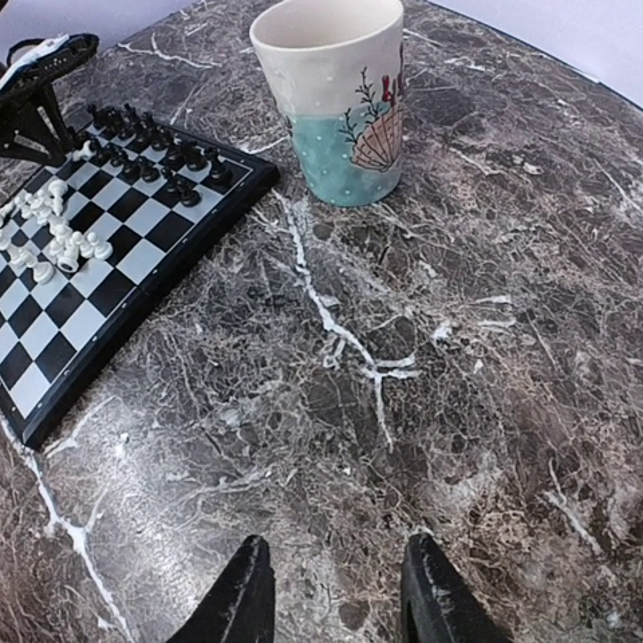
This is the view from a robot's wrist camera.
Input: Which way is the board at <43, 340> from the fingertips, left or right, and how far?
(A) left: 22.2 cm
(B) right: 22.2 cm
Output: A
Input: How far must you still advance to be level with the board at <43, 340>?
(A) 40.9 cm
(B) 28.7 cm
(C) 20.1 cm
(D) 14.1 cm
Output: C
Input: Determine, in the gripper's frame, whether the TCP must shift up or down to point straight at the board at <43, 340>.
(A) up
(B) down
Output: B
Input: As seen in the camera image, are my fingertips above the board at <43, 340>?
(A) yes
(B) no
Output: B
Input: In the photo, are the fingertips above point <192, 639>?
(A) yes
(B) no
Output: A
